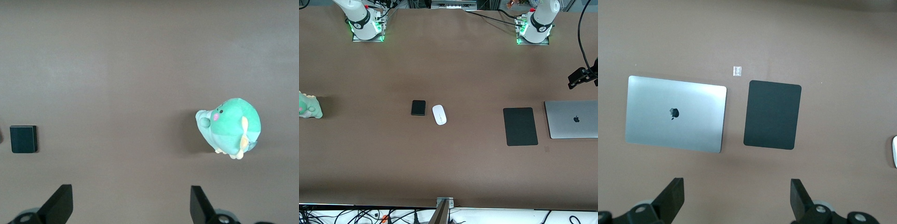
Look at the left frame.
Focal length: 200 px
**How far off is the phone located at 24,139 from the spot at pixel 262,46? Answer in a sentence.**
The phone located at 24,139 lies at a distance from the spot at pixel 262,46 of about 75.0 centimeters.

**If I'm looking through this camera, how far away is the phone located at 24,139? Answer in a sentence.**
From the lens, the phone located at 24,139 is about 59.7 centimeters away.

**What's the distance from my viewpoint to the spot at pixel 3,207? Answer in a sentence.**
The estimated depth of the spot at pixel 3,207 from the camera is 63.1 centimeters.

**Between the spot at pixel 182,157 and the spot at pixel 206,175, what's the distance? Answer in a sentence.**
The distance separating the spot at pixel 182,157 and the spot at pixel 206,175 is roughly 9.1 centimeters.

**From where this photo was taken, how far away is the spot at pixel 262,46? Answer in a sentence.**
The camera sees the spot at pixel 262,46 at a depth of 57.3 centimeters.

**If I'm looking through this camera, how far away is the spot at pixel 31,72? Answer in a sentence.**
The photo places the spot at pixel 31,72 at a depth of 59.6 centimeters.

**What's the distance to the spot at pixel 206,175 from the camera position? Answer in a sentence.**
Looking through the camera, the spot at pixel 206,175 is about 60.6 centimeters away.

